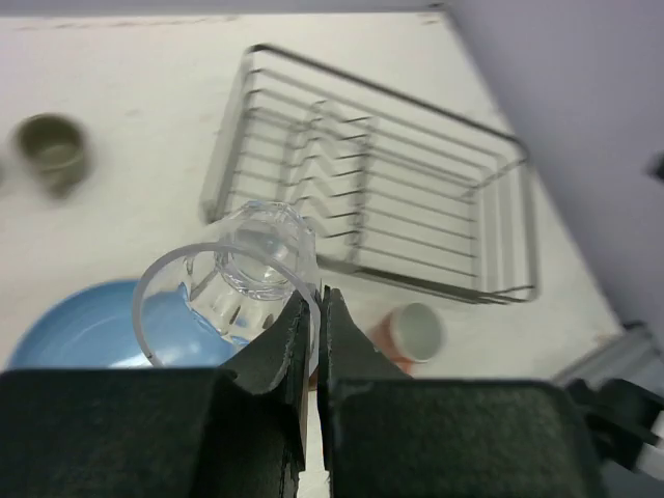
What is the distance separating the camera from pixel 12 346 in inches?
15.21

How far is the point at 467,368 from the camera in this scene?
1.809ft

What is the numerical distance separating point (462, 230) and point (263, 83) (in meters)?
0.375

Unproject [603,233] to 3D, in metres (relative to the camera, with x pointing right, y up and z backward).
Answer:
(0.477, 0.033, -0.722)

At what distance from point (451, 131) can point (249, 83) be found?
34.8cm

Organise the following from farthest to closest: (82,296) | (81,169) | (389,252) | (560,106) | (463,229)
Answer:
(560,106)
(463,229)
(389,252)
(81,169)
(82,296)

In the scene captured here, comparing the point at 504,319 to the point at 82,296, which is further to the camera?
the point at 504,319

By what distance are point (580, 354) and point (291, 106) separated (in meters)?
0.587

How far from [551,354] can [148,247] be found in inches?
22.96

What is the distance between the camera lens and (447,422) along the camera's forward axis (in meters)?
0.036

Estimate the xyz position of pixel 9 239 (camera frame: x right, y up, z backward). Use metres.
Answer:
(-0.342, 0.014, -0.416)

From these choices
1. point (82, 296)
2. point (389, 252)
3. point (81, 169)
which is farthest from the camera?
point (389, 252)

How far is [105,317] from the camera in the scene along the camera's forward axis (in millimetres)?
401

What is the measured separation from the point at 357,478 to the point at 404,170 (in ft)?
2.045

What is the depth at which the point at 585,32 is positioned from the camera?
2.164 ft

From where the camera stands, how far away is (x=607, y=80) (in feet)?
2.136

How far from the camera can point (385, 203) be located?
1.958 feet

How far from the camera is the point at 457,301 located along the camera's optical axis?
1.913 ft

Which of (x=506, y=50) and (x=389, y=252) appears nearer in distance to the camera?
(x=389, y=252)

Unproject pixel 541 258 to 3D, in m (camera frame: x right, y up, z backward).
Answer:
(0.338, -0.011, -0.671)

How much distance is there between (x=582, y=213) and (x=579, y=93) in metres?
0.211

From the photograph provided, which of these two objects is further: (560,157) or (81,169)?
(560,157)

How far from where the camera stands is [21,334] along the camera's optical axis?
39.2 centimetres
